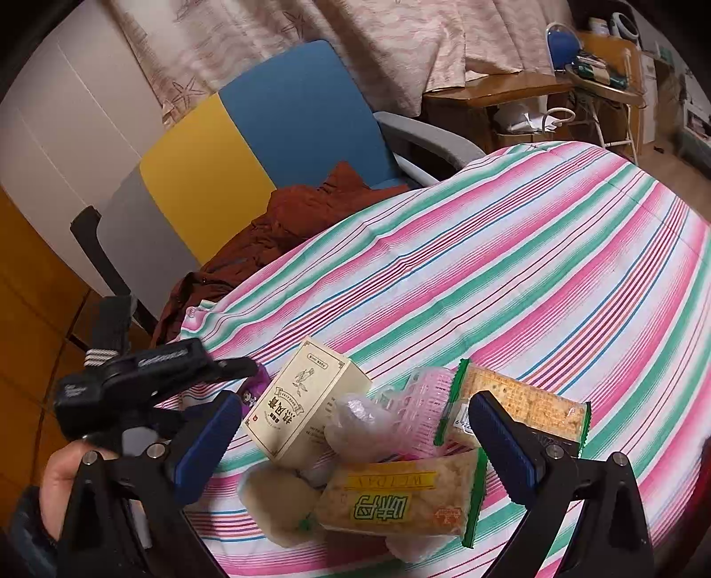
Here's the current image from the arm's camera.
Query: the surface at (451, 345) or the surface at (253, 476) nearer to camera
Result: surface at (253, 476)
Query: Find the distance between the surface at (332, 77) and the camera. (Unit: centimetres)
Result: 58.5
Query: quick check: the surface at (468, 433) or the surface at (532, 360) closer to cam?
Result: surface at (468, 433)
Query: I'd like the distance from the camera to the surface at (408, 313). (Unit: centimetres)
Result: 24.9
